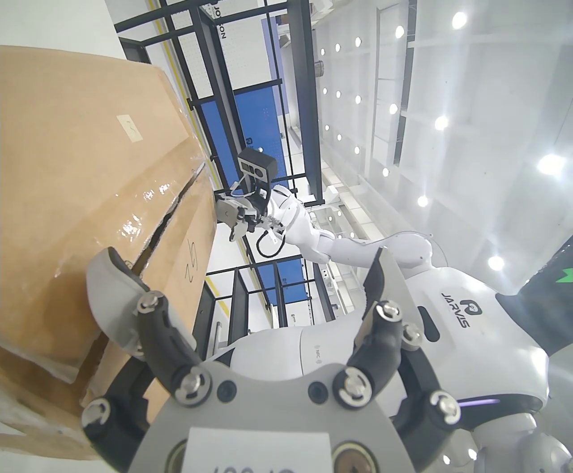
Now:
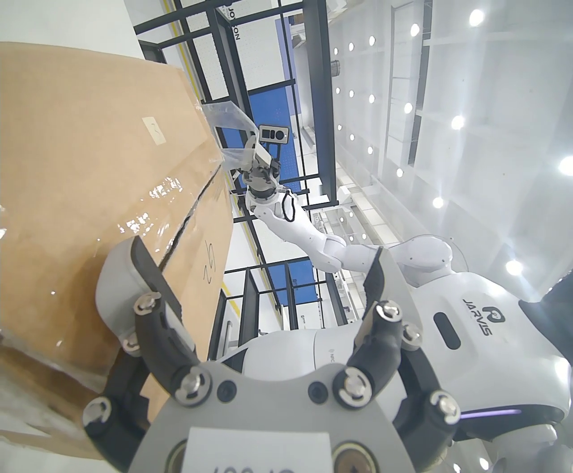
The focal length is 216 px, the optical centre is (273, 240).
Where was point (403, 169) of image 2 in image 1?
[388, 168]
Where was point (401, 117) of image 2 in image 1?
[386, 118]
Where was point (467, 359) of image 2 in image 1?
[446, 350]
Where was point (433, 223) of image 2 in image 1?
[418, 221]
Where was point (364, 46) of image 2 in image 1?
[350, 47]
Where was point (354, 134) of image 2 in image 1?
[341, 134]
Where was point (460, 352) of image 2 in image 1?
[439, 344]
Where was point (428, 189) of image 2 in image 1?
[413, 188]
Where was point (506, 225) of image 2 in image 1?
[487, 222]
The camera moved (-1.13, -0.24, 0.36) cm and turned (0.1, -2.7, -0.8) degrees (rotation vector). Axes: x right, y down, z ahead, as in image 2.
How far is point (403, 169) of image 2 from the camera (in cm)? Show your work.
Same point in image 1: (388, 168)
Lens distortion: small
With the camera's turn undone = (388, 168) rotated by (-0.1, 2.7, 0.8) degrees = (402, 168)
Disparity in x = 402 − 403 = -1 px, too small to triangulate
Estimated depth ≈ 484.0 cm
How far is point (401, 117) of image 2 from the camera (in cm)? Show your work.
Same point in image 1: (386, 118)
Lens distortion: small
With the camera's turn undone = (386, 118) rotated by (-0.1, 2.7, 0.8) degrees = (401, 117)
Disparity in x = 401 − 401 = 0 px, too small to triangulate
Estimated depth ≈ 453.6 cm
